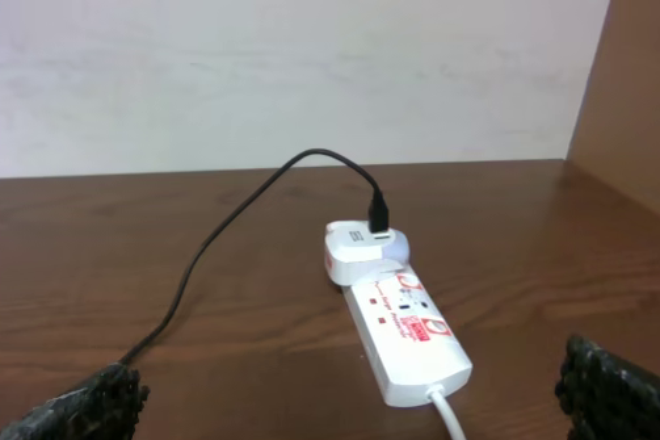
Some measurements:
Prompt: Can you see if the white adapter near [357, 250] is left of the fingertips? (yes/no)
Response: No

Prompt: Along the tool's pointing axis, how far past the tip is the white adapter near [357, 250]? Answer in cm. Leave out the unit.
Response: 23.5

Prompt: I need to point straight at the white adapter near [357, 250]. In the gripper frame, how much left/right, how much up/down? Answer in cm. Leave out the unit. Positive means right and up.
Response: [1.8, -8.2]

